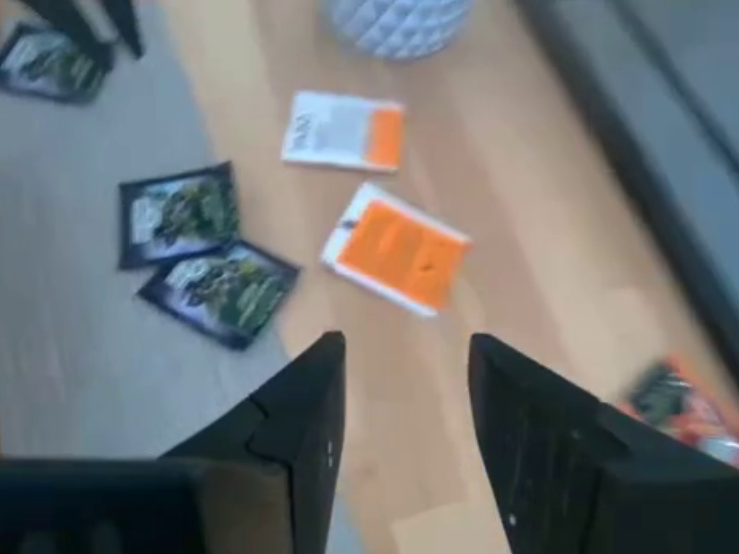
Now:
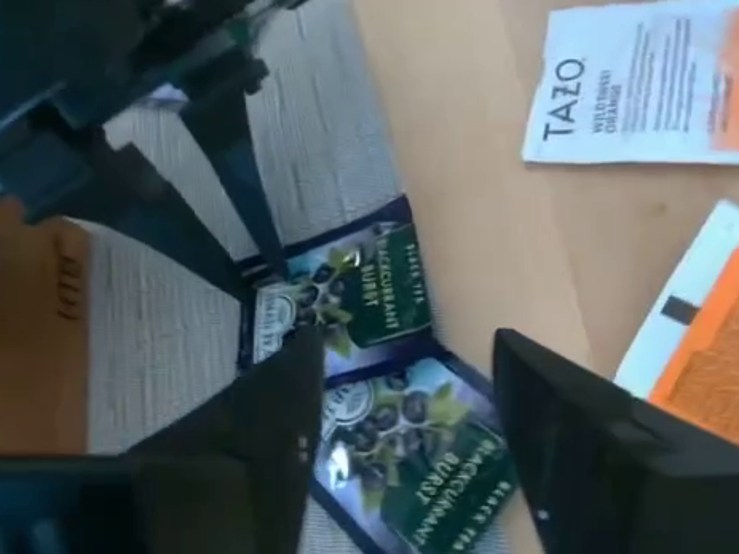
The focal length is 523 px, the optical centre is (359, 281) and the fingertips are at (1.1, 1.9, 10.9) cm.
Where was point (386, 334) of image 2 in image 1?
[217, 234]
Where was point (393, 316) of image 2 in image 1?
[221, 225]
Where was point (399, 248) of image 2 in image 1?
[224, 190]
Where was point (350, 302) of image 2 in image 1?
[196, 216]
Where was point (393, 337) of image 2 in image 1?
[220, 235]
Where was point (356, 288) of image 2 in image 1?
[200, 208]
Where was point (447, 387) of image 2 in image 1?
[248, 256]
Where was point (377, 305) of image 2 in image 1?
[212, 219]
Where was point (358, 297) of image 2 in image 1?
[201, 214]
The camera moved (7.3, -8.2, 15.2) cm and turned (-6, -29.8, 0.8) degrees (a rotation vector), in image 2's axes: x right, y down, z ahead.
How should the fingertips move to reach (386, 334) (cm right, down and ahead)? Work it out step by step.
In image 1: (217, 234)
Lens distortion: small
With the camera's turn undone = (217, 234) rotated by (6, 29.8, -0.8) degrees = (494, 177)
Shift in y = 177 - 334 = -157 px
Pixels from centre = 177 - 281 = -104 px
Depth = (focal length · move down - pixels from centre · move ahead) / shift = (523 · (-8.2) - (-104) · 15.2) / (-157) = (-4288.6 - (-1580.8)) / (-157) = -2707.8 / (-157) = 17.2 cm
Right of the camera = (x - centre x) · depth / focal length = (386 - 359) · 17.2 / 523 = 0.9 cm
Down from the camera = (y - centre y) · depth / focal length = (334 - 281) · 17.2 / 523 = 1.7 cm
From the fingertips = (right, down, depth) - fingertips = (0.9, 1.7, 17.2) - (1.1, 1.9, 10.9) = (-0.2, -0.2, 6.3) cm
Between the fingers? no
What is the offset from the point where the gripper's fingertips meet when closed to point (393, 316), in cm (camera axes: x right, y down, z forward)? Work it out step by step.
In image 1: (221, 225)
Lens distortion: small
With the camera's turn undone = (221, 225) rotated by (6, 29.8, -0.8) degrees = (498, 167)
Shift in y = 167 - 316 = -149 px
Pixels from centre = 167 - 281 = -114 px
Depth = (focal length · move down - pixels from centre · move ahead) / shift = (523 · (-8.2) - (-114) · 15.2) / (-149) = (-4288.6 - (-1732.8)) / (-149) = -2555.8 / (-149) = 17.2 cm
Right of the camera = (x - centre x) · depth / focal length = (393 - 359) · 17.2 / 523 = 1.1 cm
Down from the camera = (y - centre y) · depth / focal length = (316 - 281) · 17.2 / 523 = 1.2 cm
From the fingertips = (right, down, depth) - fingertips = (1.1, 1.2, 17.2) - (1.1, 1.9, 10.9) = (0.0, -0.7, 6.3) cm
Between the fingers? no
